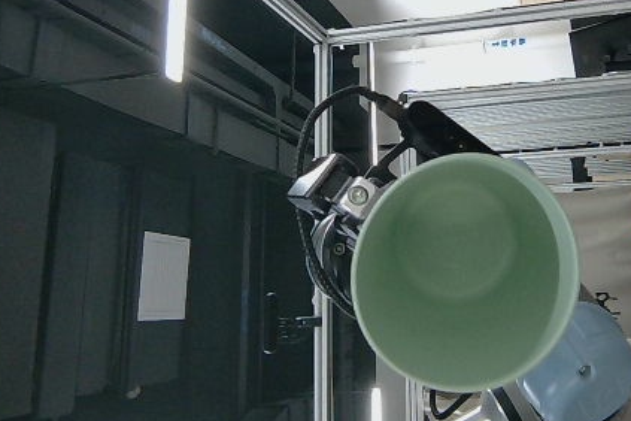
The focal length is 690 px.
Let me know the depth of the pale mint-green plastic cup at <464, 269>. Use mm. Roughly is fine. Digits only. 304
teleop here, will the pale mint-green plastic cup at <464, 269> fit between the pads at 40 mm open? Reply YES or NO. NO
